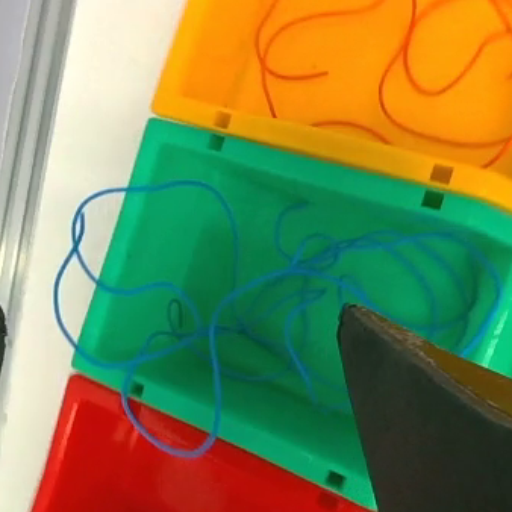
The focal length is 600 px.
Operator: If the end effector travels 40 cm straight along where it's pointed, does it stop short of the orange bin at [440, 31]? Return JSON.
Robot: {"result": false}
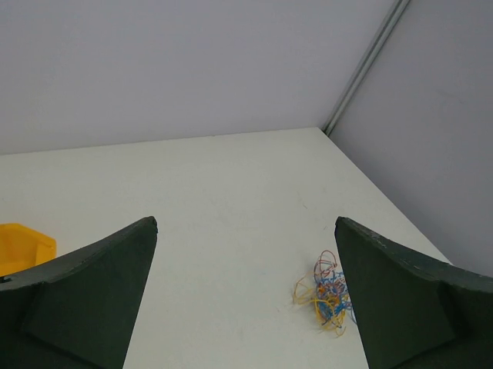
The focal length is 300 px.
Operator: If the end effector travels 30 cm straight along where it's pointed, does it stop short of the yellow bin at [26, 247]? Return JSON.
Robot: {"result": false}
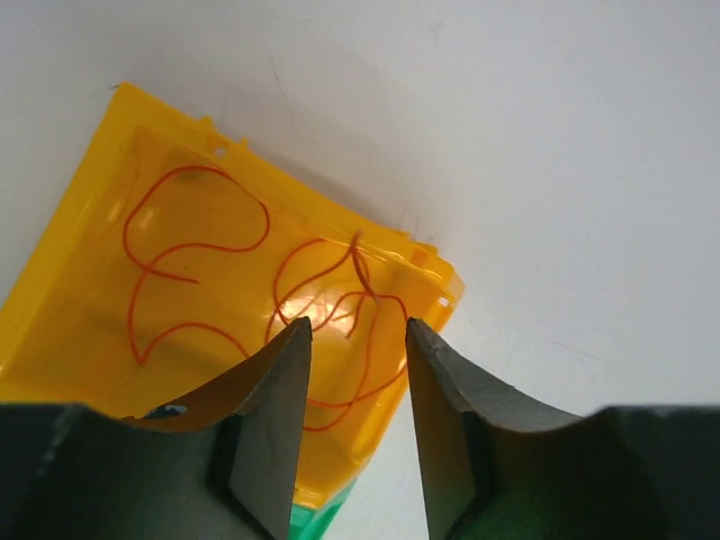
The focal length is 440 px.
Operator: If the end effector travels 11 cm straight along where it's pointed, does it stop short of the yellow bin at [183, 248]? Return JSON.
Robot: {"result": false}
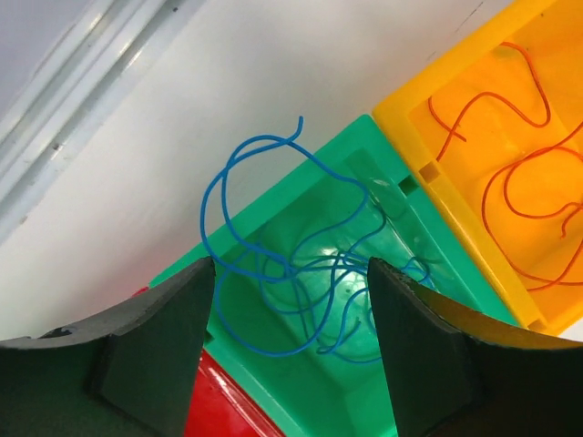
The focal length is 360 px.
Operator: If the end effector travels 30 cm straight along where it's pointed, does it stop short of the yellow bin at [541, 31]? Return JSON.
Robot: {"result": false}
